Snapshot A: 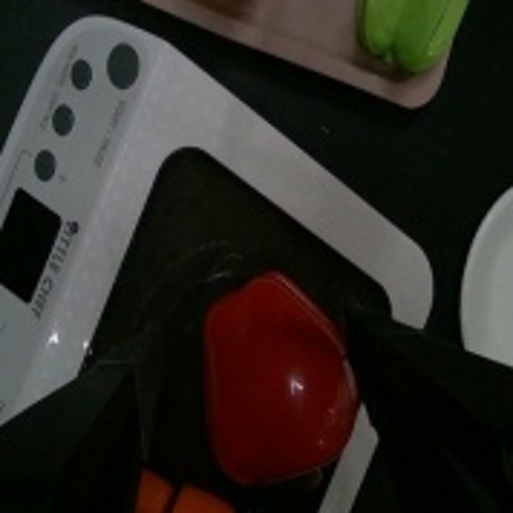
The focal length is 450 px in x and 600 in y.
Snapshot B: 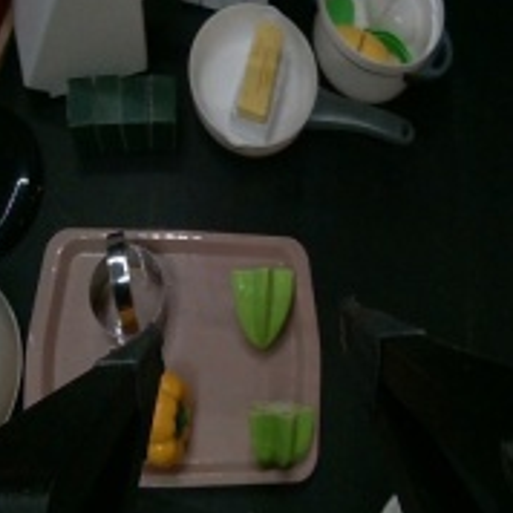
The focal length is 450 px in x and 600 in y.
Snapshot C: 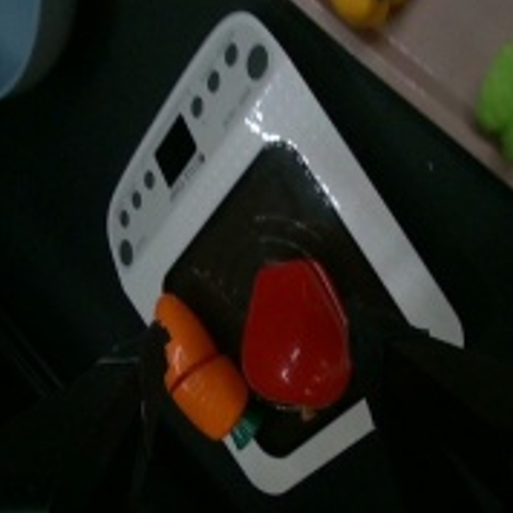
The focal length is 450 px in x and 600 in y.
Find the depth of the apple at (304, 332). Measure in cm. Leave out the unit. 22.0
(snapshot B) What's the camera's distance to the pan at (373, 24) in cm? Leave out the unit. 47.5
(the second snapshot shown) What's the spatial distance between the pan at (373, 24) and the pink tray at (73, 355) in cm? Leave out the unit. 37.9
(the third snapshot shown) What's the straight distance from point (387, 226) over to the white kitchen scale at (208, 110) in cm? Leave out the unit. 10.2
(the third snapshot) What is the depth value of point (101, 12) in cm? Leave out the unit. 28.2
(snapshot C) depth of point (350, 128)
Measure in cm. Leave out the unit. 25.1
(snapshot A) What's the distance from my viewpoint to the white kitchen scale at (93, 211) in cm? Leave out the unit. 16.1
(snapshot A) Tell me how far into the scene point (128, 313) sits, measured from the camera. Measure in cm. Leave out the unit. 17.0
